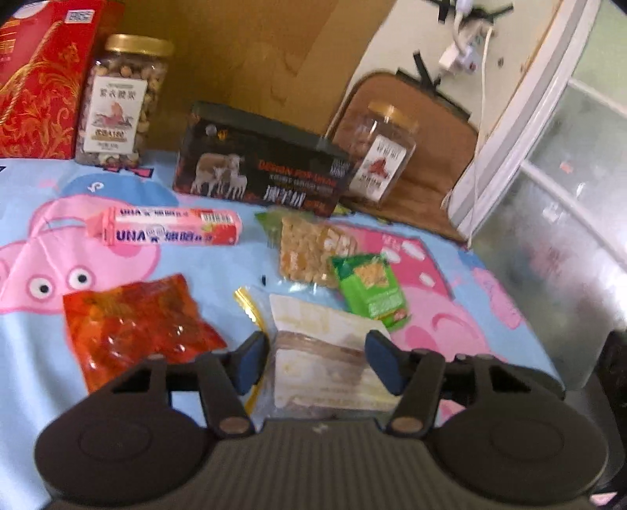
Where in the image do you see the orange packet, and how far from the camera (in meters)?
[137,326], 0.137 meters

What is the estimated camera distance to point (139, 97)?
0.219 m

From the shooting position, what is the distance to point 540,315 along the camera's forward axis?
479 millimetres

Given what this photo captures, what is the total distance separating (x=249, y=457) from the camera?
0.049 m

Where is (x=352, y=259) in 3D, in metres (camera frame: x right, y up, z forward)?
(0.026, 0.009, 0.243)

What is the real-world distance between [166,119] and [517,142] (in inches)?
28.09

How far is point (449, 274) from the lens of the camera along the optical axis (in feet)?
1.320

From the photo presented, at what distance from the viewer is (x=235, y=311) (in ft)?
0.623

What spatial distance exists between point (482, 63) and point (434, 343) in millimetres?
451

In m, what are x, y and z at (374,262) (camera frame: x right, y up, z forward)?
(0.048, 0.007, 0.256)

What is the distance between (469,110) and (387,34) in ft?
0.872

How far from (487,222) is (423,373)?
66.5 centimetres

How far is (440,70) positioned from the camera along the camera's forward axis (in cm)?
42.6

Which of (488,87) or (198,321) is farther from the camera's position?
(488,87)

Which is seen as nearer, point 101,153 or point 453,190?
point 101,153

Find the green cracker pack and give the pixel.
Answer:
(372, 290)

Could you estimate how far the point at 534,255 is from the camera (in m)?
0.505

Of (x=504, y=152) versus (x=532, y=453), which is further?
(x=504, y=152)

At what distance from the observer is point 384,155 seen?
408 mm

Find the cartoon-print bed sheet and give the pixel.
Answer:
(35,377)
